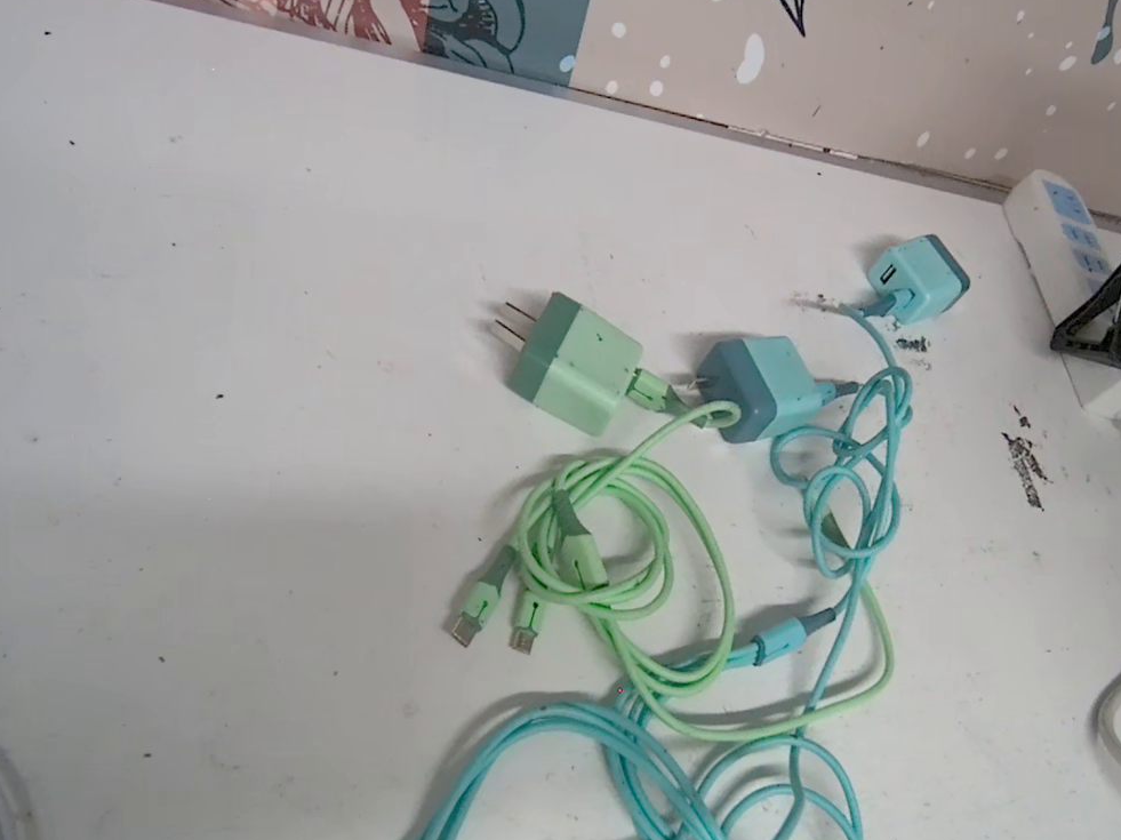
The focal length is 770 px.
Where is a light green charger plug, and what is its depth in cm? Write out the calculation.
Position in the image: (576, 375)
Edge pixels: (552, 414), (611, 325)
Span in the image = √((611 - 552)² + (414 - 325)²) = 107 px
True span ≈ 4.3 cm
Distance = focal length · true span / span in the image = 770 · 4.3 / 107 = 30.9 cm
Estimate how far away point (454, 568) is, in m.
0.281
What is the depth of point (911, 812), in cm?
30.7
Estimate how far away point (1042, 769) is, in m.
0.343
